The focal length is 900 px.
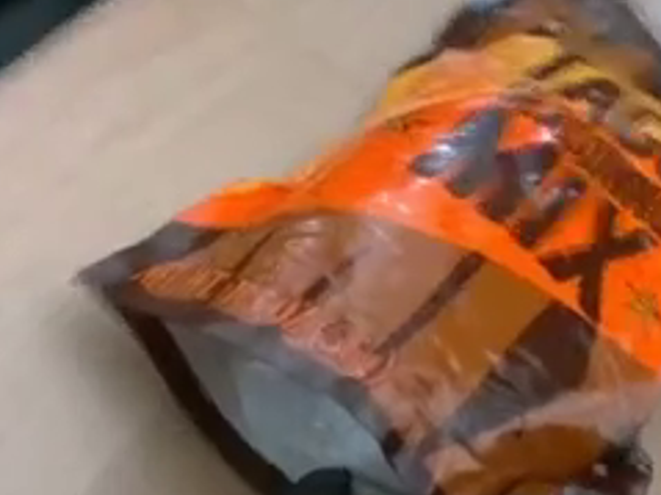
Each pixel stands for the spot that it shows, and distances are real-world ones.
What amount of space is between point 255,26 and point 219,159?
0.097ft

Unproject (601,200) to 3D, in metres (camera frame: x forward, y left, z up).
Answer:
(0.117, -0.036, 0.006)

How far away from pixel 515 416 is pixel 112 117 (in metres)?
0.07

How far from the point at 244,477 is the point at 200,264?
0.091 feet

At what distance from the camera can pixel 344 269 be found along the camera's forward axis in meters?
0.10

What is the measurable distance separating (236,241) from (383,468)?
3.2cm

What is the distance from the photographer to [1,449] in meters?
0.10

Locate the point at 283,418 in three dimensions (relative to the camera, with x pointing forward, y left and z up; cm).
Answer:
(10.0, 0.5, -1.9)

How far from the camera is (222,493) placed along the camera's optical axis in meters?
0.11

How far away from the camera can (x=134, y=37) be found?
145 millimetres

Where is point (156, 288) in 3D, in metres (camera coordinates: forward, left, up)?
(0.105, 0.019, -0.005)

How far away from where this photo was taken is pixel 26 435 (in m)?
0.11

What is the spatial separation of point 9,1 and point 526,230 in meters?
0.09

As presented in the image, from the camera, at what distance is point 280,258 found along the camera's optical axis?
10.3cm

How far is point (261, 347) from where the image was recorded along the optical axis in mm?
97

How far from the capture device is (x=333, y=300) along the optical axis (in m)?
0.10

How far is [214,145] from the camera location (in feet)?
0.46
